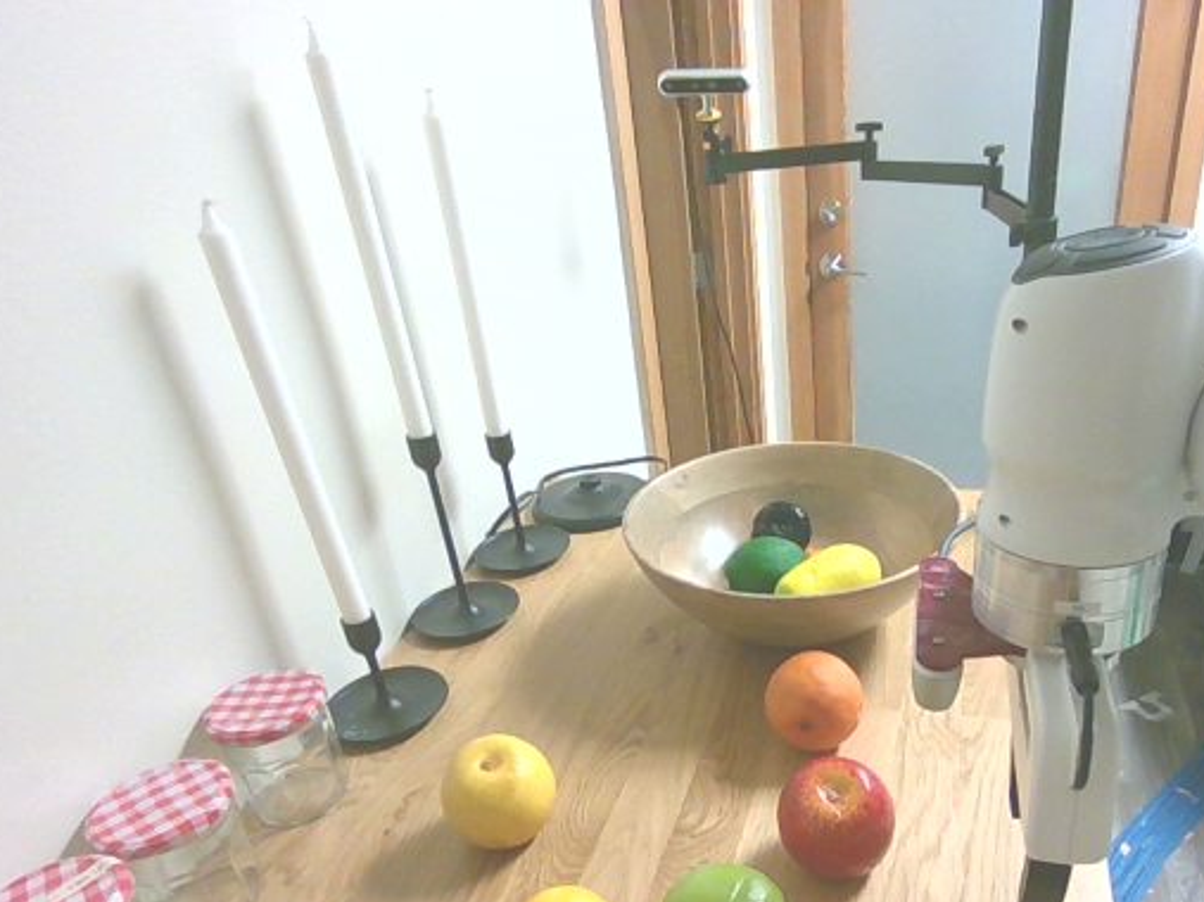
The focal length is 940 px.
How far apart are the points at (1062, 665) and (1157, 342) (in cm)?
14.5
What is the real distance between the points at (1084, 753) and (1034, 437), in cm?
13.1
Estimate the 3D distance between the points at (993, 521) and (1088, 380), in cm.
8.1
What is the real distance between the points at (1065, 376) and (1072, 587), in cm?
9.4
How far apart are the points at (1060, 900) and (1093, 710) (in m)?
0.146
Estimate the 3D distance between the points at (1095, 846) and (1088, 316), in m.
0.221
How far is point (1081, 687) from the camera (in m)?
0.381
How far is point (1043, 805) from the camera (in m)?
0.400
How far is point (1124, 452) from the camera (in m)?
0.379
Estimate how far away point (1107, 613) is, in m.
0.414
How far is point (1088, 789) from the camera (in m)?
0.393
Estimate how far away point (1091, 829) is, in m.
0.400
